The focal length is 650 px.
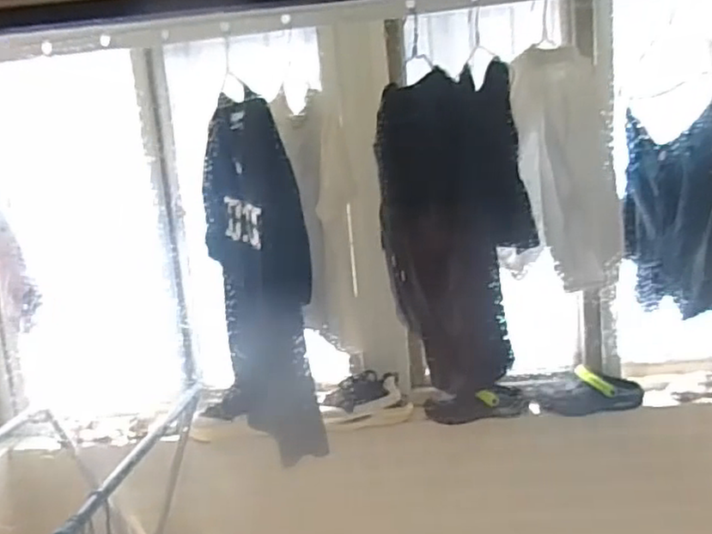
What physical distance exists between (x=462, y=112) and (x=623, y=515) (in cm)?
120.5

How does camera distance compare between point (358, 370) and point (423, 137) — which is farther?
point (358, 370)

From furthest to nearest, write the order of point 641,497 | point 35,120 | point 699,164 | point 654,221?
point 35,120, point 641,497, point 654,221, point 699,164

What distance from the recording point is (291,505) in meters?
2.001

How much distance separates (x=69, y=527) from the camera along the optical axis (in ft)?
3.379

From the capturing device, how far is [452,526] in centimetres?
196.4

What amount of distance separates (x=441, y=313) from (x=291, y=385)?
0.337 metres

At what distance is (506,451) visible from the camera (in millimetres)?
1889

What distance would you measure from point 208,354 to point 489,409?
823mm

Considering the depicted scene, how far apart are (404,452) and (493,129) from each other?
1107mm

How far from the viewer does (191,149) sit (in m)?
1.872

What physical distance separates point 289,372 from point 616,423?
3.118 feet

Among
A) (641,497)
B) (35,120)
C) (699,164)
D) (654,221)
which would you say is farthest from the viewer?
(35,120)

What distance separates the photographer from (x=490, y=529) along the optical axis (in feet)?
6.312

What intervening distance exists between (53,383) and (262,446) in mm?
633

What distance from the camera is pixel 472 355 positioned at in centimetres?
129.3

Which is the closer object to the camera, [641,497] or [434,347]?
[434,347]

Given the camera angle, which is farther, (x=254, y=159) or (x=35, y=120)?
(x=35, y=120)

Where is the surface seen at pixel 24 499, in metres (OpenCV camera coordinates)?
(-0.869, 0.609, 1.701)

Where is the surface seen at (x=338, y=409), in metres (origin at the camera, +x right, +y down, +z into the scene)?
(-0.048, 0.398, 1.814)

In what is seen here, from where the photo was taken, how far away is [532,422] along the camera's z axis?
1842 millimetres

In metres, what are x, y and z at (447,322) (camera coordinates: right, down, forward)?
(0.185, 0.113, 1.317)

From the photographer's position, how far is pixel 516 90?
1.325 m
